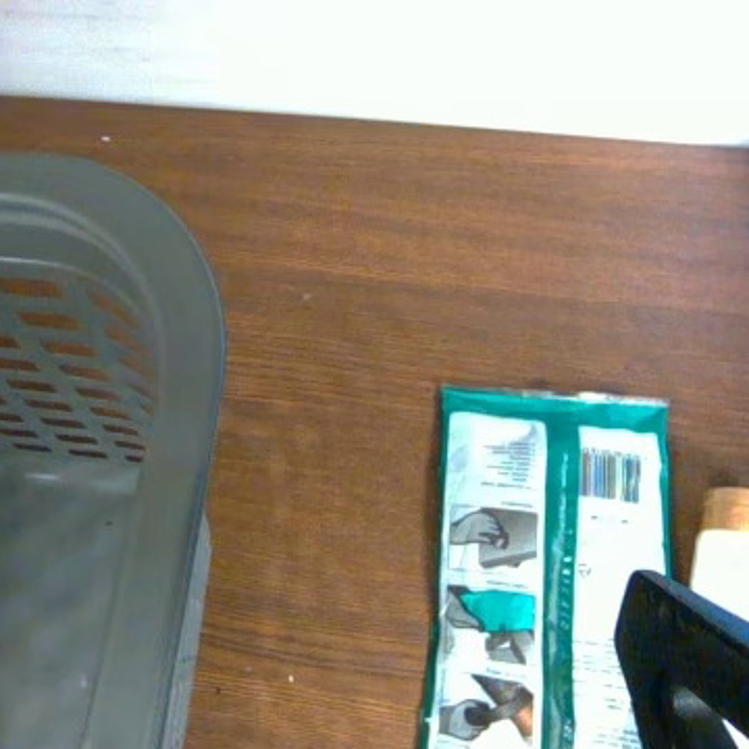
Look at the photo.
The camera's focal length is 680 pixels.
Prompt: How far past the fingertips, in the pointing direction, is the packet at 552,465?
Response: 0.285 meters

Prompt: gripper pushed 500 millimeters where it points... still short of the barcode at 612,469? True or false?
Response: False

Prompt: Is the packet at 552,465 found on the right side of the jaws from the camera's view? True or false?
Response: True

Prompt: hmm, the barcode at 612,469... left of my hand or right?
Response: Right

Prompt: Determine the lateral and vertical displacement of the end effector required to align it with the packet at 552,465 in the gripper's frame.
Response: 0.165 meters right / 0.164 meters down

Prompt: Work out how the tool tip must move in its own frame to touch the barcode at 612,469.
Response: 0.200 meters right / 0.163 meters down / 0.279 meters forward

